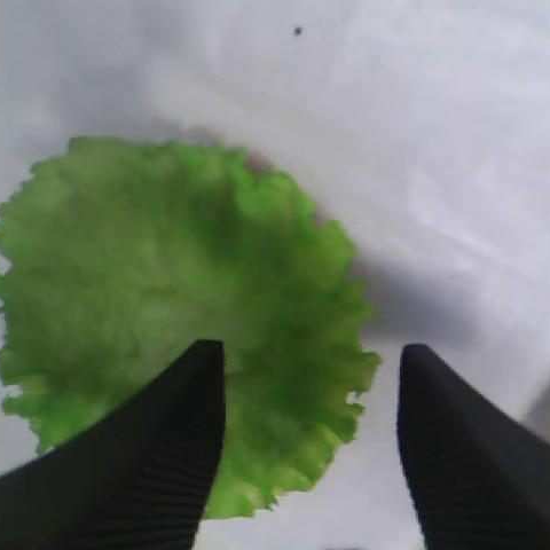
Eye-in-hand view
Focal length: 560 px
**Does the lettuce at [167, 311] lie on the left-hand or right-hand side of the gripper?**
left

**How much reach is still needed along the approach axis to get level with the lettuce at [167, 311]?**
24 millimeters

